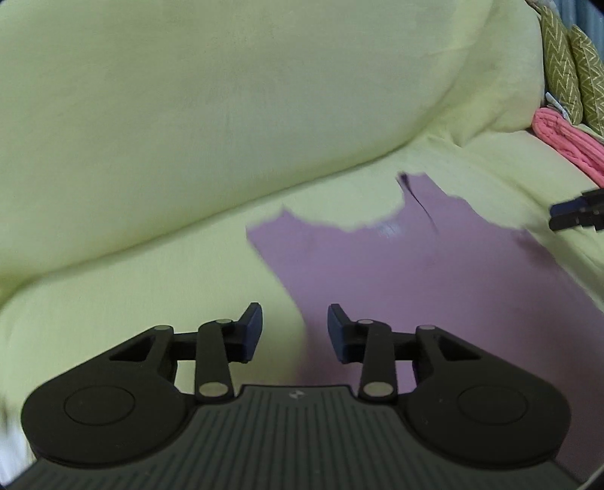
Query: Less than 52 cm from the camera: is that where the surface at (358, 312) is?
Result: Yes
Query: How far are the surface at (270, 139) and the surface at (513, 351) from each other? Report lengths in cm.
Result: 36.5 cm
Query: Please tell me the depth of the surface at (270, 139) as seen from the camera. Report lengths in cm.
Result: 33.4 cm
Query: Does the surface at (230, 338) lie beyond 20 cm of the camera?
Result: No
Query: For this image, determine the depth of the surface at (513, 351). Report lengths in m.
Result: 0.194 m
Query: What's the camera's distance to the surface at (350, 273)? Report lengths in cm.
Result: 28.0 cm
